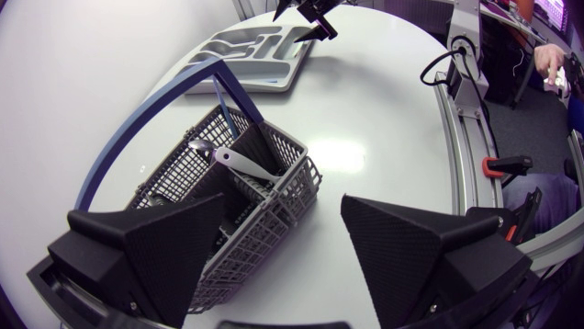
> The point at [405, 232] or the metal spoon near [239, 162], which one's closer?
the point at [405, 232]
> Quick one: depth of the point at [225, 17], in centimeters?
about 91cm
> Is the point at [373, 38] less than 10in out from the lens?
no
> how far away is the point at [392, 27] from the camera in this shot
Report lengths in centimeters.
about 48cm
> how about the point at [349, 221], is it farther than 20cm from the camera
no
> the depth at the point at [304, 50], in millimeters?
about 435mm
